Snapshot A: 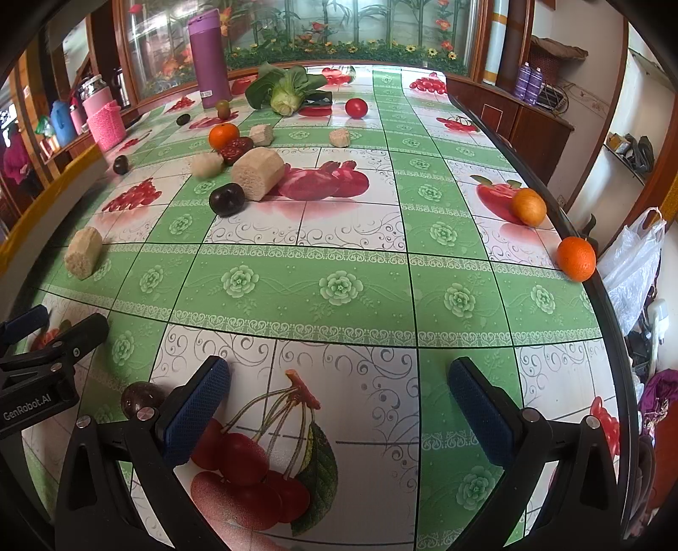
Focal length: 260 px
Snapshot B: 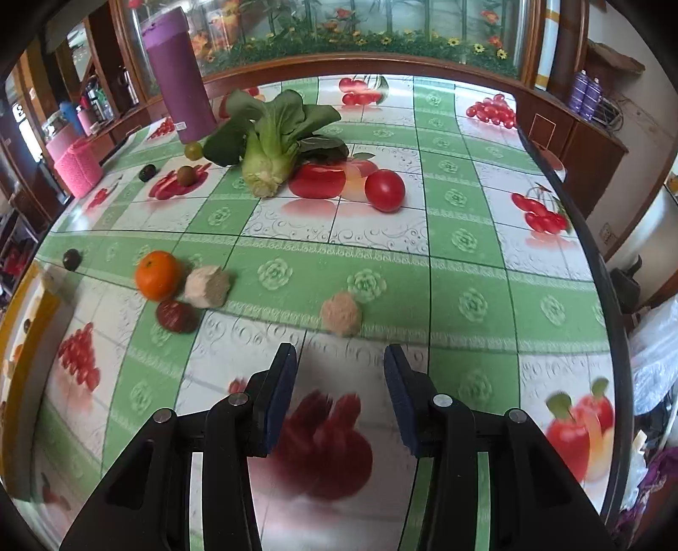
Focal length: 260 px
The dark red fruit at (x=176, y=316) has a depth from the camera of 5.2 in.
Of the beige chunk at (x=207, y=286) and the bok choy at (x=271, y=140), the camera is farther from the bok choy.
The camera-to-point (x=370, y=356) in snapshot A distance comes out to 4.5 in.
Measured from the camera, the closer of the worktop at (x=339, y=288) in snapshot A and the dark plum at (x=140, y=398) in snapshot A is the dark plum.
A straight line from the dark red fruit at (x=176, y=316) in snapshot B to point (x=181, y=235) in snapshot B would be 3.6 in long.
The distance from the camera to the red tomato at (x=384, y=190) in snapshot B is 6.7 in.
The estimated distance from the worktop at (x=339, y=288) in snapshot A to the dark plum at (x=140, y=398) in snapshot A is 4.5 in.
